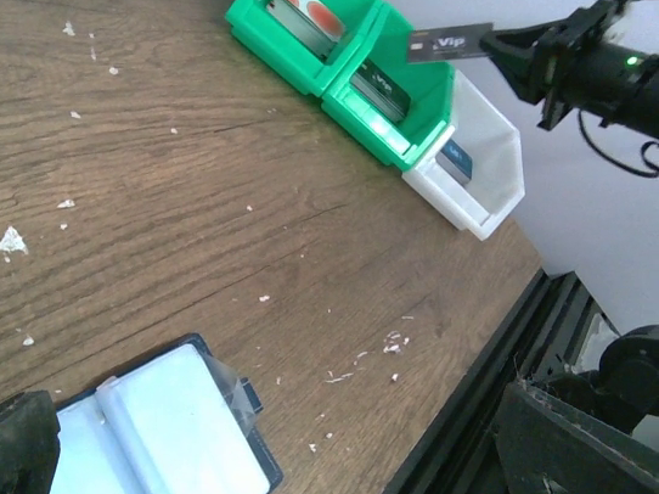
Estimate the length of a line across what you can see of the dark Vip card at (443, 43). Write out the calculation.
Actual size ≈ 7.1 cm
Endpoints: (407, 47), (479, 40)
Size in pixels = √((479 − 407)² + (47 − 40)²) = 72 px
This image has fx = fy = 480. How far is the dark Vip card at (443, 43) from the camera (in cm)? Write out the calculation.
Depth = focal length × actual size ÷ size in pixels = 480 × 7.1 ÷ 72 = 47.3 cm
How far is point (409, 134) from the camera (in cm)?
53.5
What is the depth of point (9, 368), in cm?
23.6
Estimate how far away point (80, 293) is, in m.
0.274
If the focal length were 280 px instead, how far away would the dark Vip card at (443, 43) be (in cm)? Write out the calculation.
Depth = focal length × actual size ÷ size in pixels = 280 × 7.1 ÷ 72 = 27.6 cm
